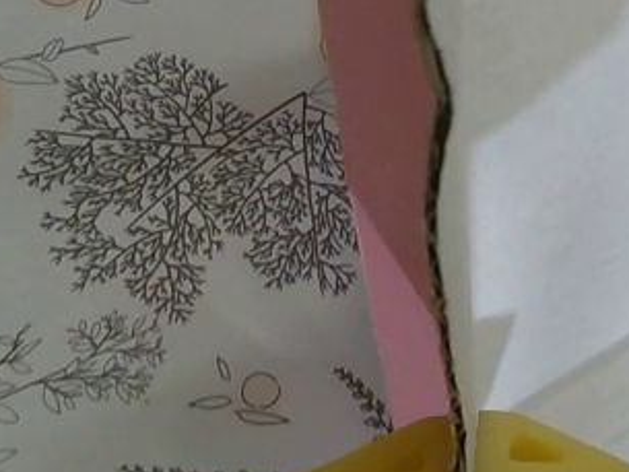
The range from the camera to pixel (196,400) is 16 centimeters.
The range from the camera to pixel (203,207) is 18 centimeters.
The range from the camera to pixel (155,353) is 17 centimeters.
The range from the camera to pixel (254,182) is 18 centimeters.
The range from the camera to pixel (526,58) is 11 centimeters.
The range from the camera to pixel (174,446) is 16 centimeters.
